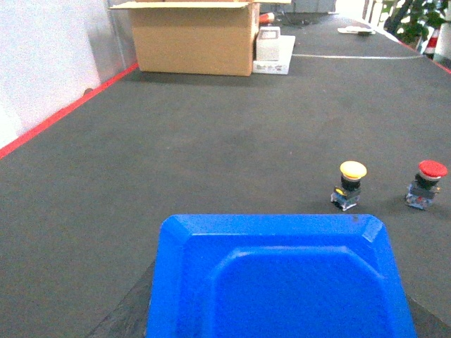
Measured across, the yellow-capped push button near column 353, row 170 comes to four centimetres.
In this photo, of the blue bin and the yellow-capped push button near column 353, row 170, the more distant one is the yellow-capped push button.
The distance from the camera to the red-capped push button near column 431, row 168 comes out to forty-four centimetres.
